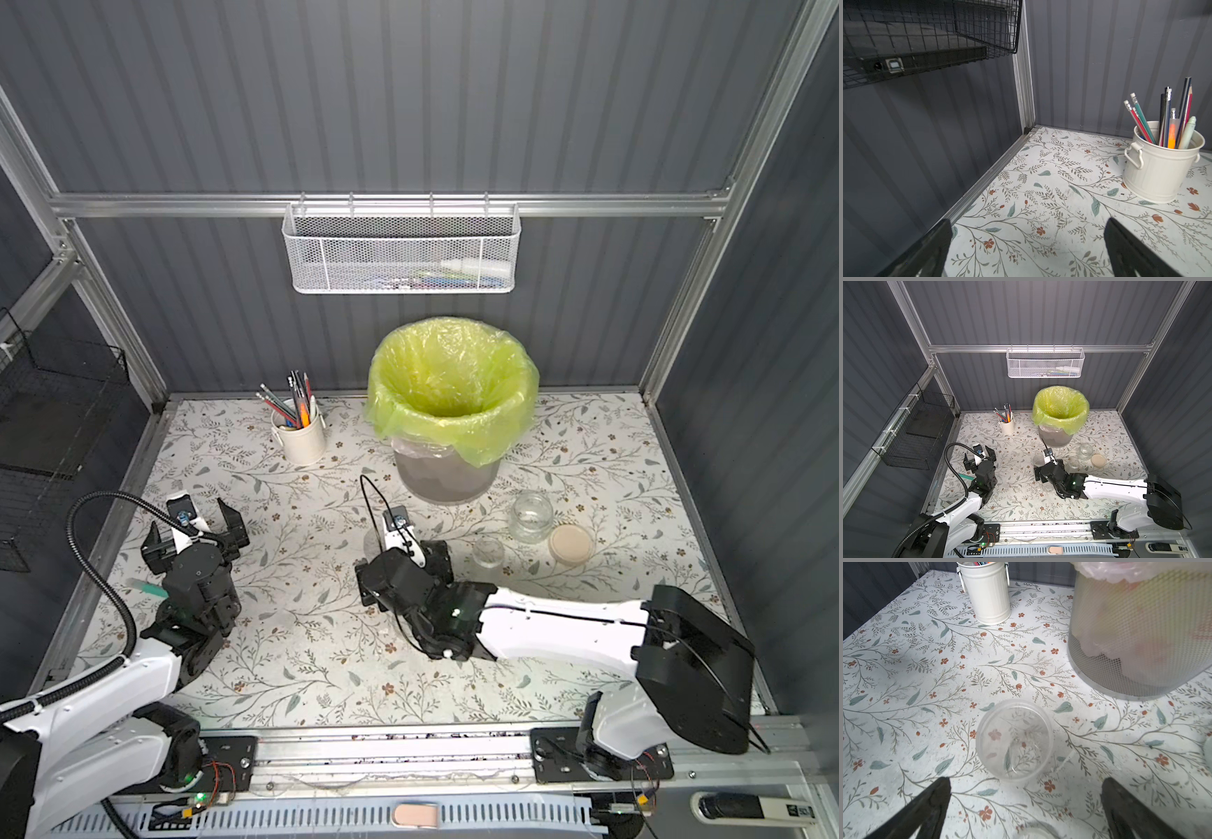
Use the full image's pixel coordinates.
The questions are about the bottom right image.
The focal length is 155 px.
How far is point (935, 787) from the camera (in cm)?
8.4
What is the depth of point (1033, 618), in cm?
39.1
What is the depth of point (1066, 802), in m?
0.200
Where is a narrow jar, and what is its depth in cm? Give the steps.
Pixel: (1015, 740)
Edge pixels: (978, 726), (1051, 754)
Size in pixels = √((1051 − 978)² + (754 − 726)²) = 78 px
True size ≈ 12.4 cm
Depth = focal length × true size ÷ size in pixels = 155 × 12.4 ÷ 78 = 24.6 cm
